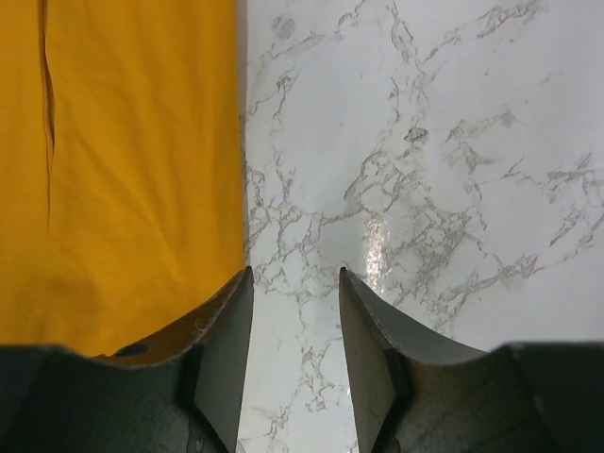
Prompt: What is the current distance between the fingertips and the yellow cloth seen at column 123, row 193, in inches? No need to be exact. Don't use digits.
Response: five inches

